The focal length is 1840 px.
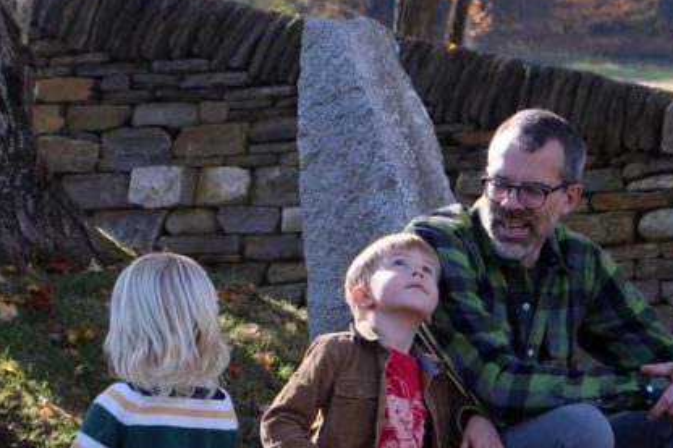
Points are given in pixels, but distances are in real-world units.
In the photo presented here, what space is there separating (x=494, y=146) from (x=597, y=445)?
891 millimetres

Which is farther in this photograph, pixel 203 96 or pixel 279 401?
pixel 203 96

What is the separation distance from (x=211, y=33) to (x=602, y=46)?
3669 centimetres

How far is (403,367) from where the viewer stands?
14.0ft

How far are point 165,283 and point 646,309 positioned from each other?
175 centimetres

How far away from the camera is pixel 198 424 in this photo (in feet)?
12.1

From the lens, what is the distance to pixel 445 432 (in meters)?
4.44

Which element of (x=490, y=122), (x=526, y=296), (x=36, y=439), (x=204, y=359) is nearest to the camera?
(x=204, y=359)

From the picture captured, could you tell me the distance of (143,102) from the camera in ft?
35.2

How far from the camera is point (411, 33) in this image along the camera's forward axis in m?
13.4

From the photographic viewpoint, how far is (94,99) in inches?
424

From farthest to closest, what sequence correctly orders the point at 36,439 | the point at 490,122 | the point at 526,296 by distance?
the point at 490,122, the point at 36,439, the point at 526,296

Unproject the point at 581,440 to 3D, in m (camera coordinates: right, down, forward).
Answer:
(0.57, 0.50, 4.25)

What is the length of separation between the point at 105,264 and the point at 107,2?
367 cm

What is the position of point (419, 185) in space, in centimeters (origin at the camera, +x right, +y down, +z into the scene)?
(27, -13, 600)

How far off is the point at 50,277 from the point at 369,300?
303 centimetres

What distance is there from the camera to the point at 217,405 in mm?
3727

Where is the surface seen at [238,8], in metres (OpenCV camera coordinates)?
(-0.56, -1.24, 10.71)

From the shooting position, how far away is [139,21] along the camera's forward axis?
10670mm

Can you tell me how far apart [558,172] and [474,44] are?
41926 millimetres

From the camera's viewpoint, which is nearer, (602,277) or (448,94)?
(602,277)

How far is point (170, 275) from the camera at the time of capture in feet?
11.9
